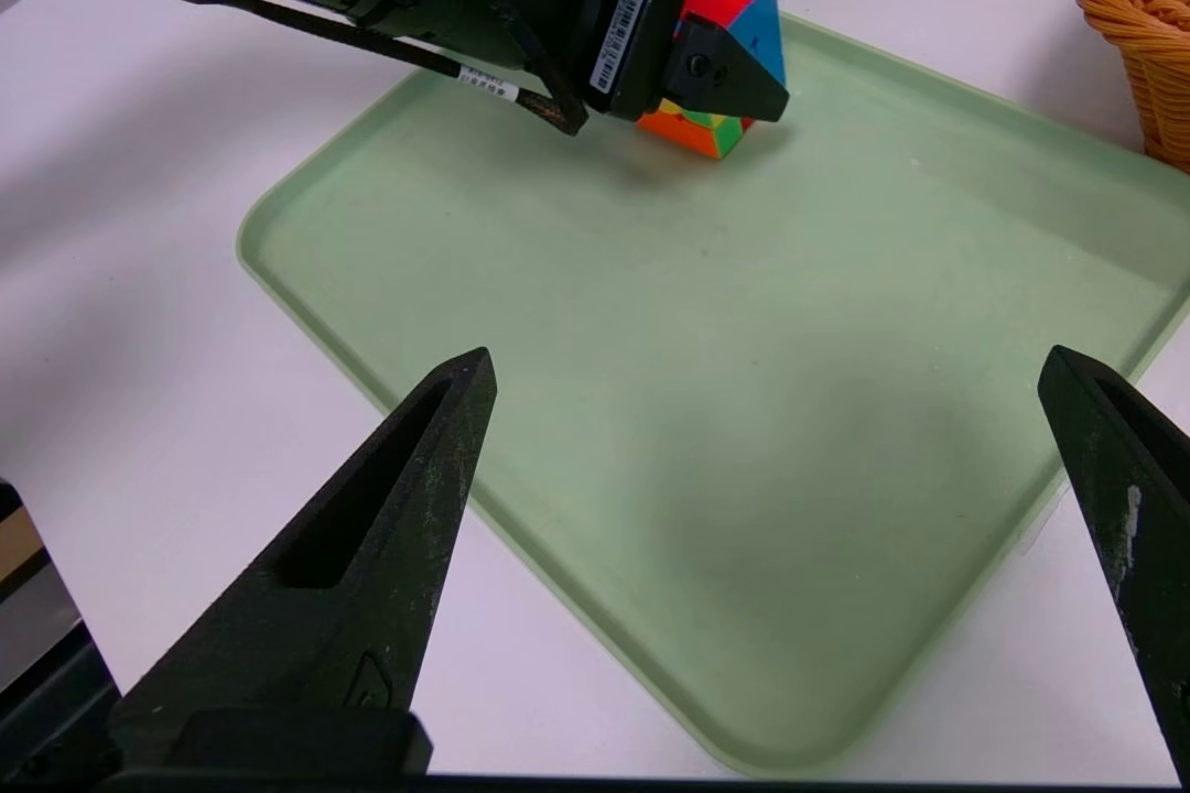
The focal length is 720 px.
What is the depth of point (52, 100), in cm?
48.3
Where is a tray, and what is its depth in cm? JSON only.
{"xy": [772, 317], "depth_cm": 28.7}
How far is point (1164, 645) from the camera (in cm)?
8.1
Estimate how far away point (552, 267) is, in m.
0.322
